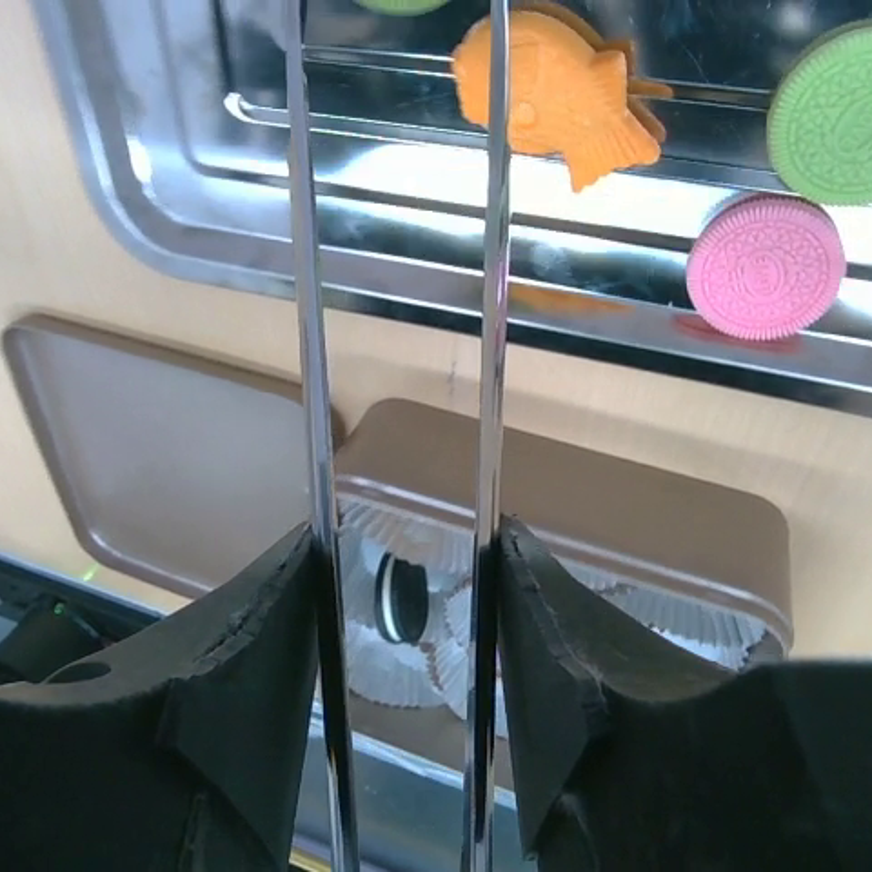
If x runs from the photo's left edge rightward, is the fish-shaped orange cookie at pixel [567, 86]'s x minus the pink cookie at pixel [765, 267]'s x positive?
A: yes B: no
B

If this photo were mirrored left to right, would the pink cookie at pixel [765, 267] end up on the left half?
A: no B: yes
B

Would an arrow drawn from the gripper pointing toward the fish-shaped orange cookie at pixel [567, 86] aim to the right or left?
A: right B: left
A

